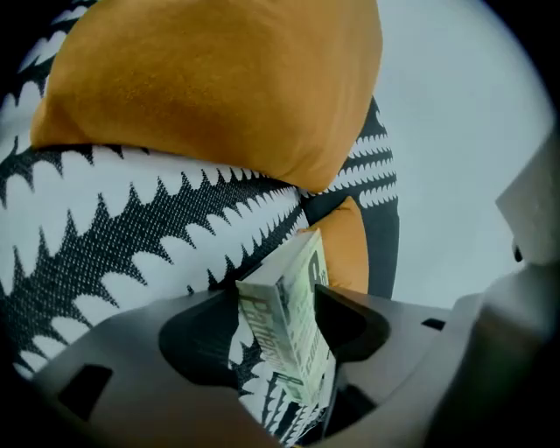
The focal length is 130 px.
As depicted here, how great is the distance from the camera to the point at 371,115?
24.7 centimetres

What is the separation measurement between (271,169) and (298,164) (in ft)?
0.114

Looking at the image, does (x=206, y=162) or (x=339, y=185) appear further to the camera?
(x=339, y=185)

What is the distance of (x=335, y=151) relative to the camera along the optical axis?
174 mm

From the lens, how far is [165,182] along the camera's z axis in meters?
0.066

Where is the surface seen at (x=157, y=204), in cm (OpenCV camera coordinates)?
(-7.1, -1.1, 6.0)

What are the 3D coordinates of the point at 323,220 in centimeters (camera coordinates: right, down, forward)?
(9.4, -0.6, 28.1)

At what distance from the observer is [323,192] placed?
33.5cm

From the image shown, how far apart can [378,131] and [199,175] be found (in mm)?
418

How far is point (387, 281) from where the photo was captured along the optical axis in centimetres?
41.7

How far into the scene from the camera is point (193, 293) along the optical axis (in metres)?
0.067

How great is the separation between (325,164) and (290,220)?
108mm

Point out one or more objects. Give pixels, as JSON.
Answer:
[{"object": "book", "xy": [284, 332]}]

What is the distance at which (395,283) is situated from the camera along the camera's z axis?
454 millimetres

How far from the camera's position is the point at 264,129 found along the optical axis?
0.085m

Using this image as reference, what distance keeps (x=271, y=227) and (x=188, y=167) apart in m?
0.111

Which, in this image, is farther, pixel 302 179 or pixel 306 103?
pixel 302 179

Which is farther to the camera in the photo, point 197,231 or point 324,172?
point 324,172
